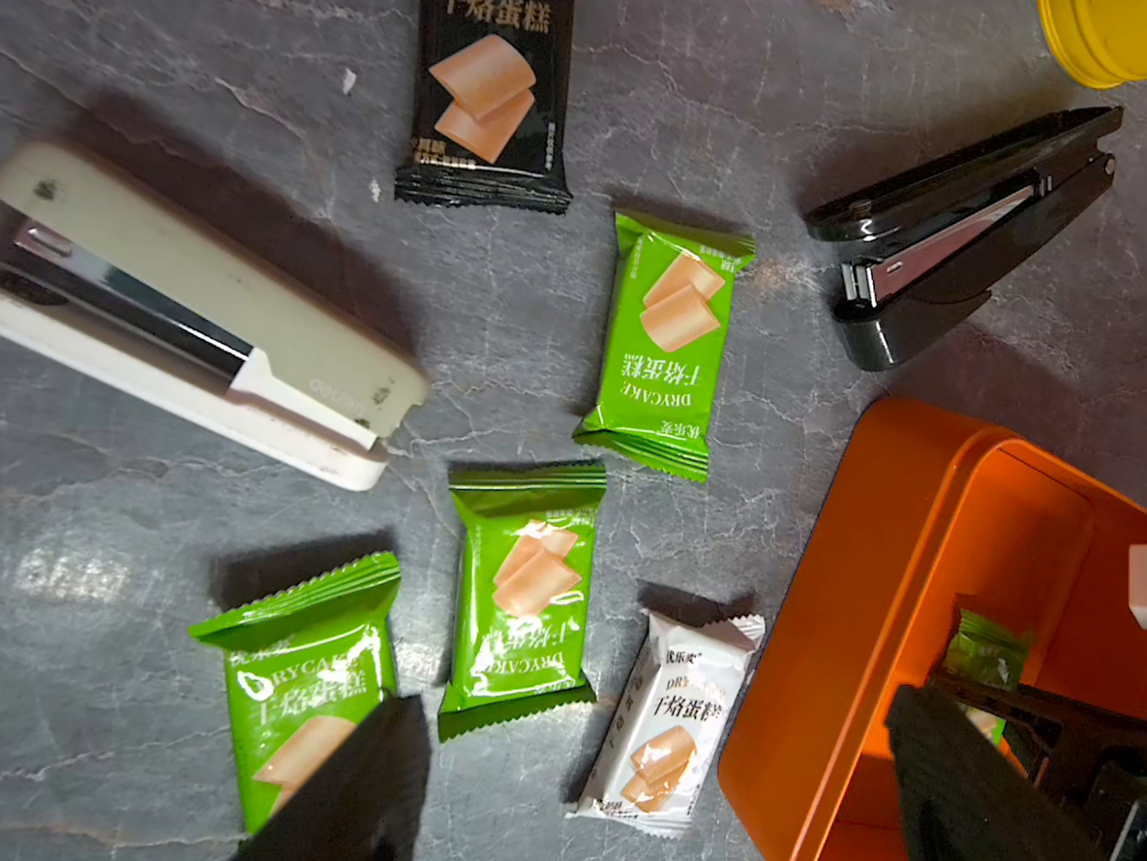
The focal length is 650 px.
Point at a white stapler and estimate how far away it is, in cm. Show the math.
Location: (122, 292)
Edge pixels: (147, 401), (222, 236)
Size in pixels = √((222 - 147)² + (401 - 236)²) = 181 px
Real size ≈ 4.1 cm
Distance = focal length × real size / size in pixels = 650 × 4.1 / 181 = 14.7 cm
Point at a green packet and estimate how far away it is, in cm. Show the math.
Location: (528, 509)
Edge pixels: (515, 717), (528, 468)
Size in pixels = √((528 - 515)² + (717 - 468)²) = 249 px
Real size ≈ 8.0 cm
Distance = focal length × real size / size in pixels = 650 × 8.0 / 249 = 20.9 cm
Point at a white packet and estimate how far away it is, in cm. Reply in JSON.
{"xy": [683, 687], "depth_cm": 25.0}
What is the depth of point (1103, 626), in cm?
34.2
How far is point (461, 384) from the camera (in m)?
0.21
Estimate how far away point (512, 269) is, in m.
0.22
